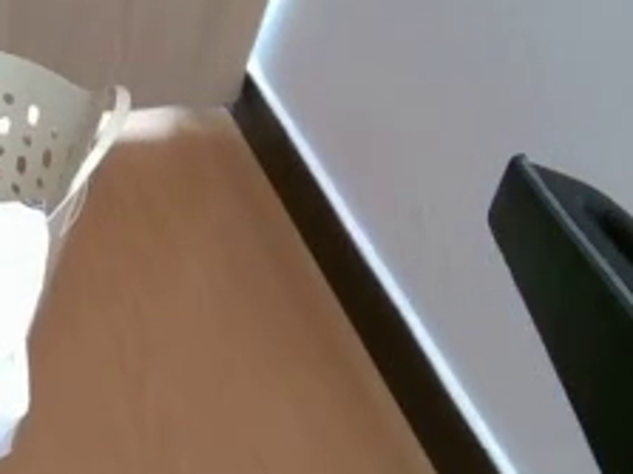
Operator: From the camera's point of view, is the surface at (424, 254) or the surface at (319, 75) farther away? Answer in a sentence.
Robot: It's the surface at (319, 75).
Operator: How far off is the surface at (359, 430) from whoever took this picture? Tell me briefly.
Robot: Somewhere near 3.8 feet.
Operator: Quick one: depth of the surface at (205, 313)? Answer in a sentence.
Robot: Its depth is about 4.0 feet.
Operator: For this image, determine the depth of the surface at (256, 61). Tell me briefly.
Robot: 5.0 feet.
Operator: Camera-to-surface at (299, 143) range? Tell me briefly.
Robot: Around 4.6 feet.
Operator: Range to the surface at (608, 72)? Answer in a sentence.
Robot: It's 3.0 feet away.
Operator: How far would I have to move to get from the surface at (299, 143) to the surface at (608, 72) in a straight line? Tell me briefly.
Robot: Around 1.9 feet, point to point.
